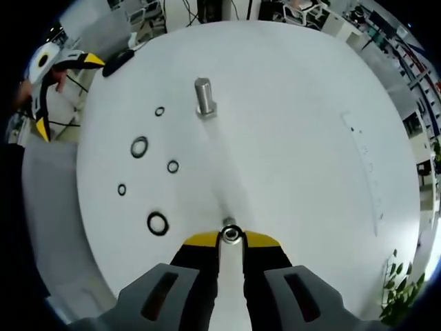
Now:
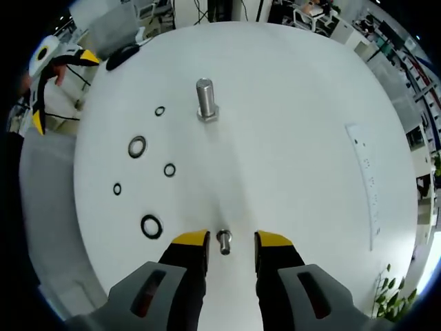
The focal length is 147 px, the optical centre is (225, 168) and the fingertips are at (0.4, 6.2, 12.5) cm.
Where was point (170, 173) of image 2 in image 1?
[173, 170]
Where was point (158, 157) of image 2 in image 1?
[160, 155]
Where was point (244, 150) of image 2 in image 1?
[244, 144]
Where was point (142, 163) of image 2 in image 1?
[145, 162]
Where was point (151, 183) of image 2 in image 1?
[155, 181]
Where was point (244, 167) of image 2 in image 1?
[244, 160]
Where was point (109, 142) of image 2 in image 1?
[111, 144]
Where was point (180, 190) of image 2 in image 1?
[183, 186]
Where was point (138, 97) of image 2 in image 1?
[138, 99]
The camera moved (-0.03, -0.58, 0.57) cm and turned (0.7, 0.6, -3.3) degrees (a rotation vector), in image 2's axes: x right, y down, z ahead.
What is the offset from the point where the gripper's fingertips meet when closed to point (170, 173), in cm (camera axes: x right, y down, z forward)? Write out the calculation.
Same point in image 1: (173, 170)
Lens distortion: small
With the camera's turn undone = (173, 170) rotated by (-0.7, -0.6, 3.3) degrees = (171, 169)
Parallax in y = 169 - 173 = -4 px, too small to triangulate
Depth ≈ 18.5 cm
Right of the camera ≈ -7.4 cm
Down from the camera ≈ 0.7 cm
From the fingertips = (right, down, depth) - fingertips = (-7.4, 0.7, 18.5) - (0.4, 6.2, 12.5) = (-7.8, -5.5, 6.0) cm
Between the fingers? no
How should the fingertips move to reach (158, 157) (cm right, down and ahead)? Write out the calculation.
Same point in image 1: (160, 155)
Lens distortion: small
With the camera's turn undone = (160, 155) rotated by (-0.7, -0.6, 3.3) degrees = (159, 153)
Parallax in y = 153 - 157 = -4 px, too small to triangulate
Depth ≈ 18.9 cm
Right of the camera ≈ -9.5 cm
Down from the camera ≈ -1.5 cm
From the fingertips = (right, down, depth) - fingertips = (-9.5, -1.5, 18.9) - (0.4, 6.2, 12.5) = (-9.9, -7.7, 6.4) cm
Between the fingers? no
